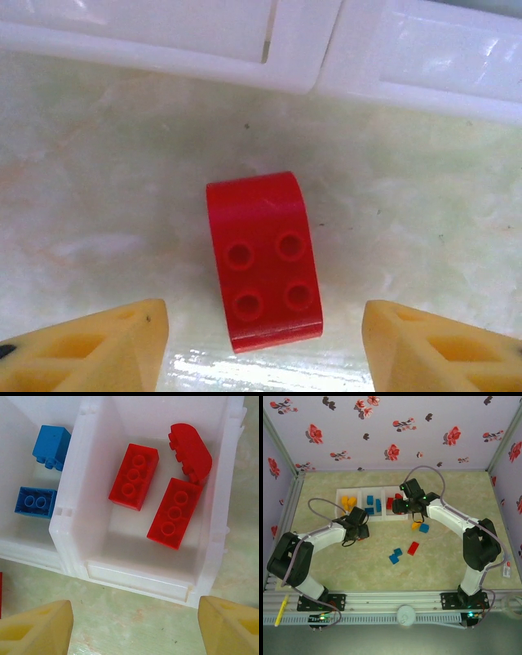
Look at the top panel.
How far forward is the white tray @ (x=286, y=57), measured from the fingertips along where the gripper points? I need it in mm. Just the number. 24
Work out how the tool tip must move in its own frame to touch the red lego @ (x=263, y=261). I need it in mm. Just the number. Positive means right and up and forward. [-1, +3, +11]
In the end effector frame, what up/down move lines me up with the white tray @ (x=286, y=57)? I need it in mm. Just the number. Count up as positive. +63
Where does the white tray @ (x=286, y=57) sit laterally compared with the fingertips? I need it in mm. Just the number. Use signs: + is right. +5
